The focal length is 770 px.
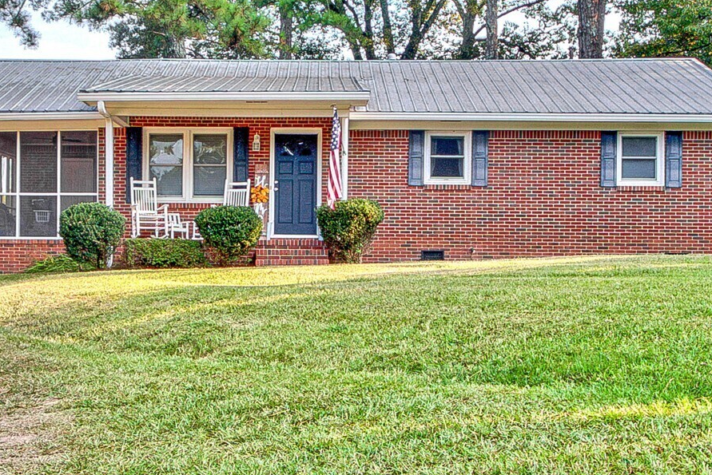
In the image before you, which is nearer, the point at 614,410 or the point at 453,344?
the point at 614,410

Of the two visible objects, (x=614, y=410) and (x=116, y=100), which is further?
(x=116, y=100)

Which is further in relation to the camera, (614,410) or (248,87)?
(248,87)

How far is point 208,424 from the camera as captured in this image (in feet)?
10.7

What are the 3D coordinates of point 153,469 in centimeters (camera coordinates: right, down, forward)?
(-70, 80, 267)

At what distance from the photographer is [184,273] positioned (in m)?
9.26

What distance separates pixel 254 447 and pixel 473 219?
10699mm

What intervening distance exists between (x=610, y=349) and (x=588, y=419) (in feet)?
3.85

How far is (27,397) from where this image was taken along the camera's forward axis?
3.86 metres

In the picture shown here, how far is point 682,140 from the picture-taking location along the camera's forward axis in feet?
44.3

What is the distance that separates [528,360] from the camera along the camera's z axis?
13.4 ft

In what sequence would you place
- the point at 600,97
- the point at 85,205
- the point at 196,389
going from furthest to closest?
the point at 600,97 > the point at 85,205 > the point at 196,389

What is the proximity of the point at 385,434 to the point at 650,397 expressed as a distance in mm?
1203

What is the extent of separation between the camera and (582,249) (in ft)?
43.5

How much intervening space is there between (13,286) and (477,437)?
24.1ft

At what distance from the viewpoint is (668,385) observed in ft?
11.4

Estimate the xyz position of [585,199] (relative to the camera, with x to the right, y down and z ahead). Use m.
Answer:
(3.93, -0.66, 13.33)

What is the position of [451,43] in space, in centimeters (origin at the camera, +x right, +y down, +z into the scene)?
(299, -614, 2445)

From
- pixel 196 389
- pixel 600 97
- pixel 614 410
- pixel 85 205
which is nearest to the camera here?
pixel 614 410

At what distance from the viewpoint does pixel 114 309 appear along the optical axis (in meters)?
6.56

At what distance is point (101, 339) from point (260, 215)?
7.11 metres

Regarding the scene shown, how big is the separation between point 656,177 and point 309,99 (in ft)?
20.3

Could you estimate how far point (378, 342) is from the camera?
185 inches
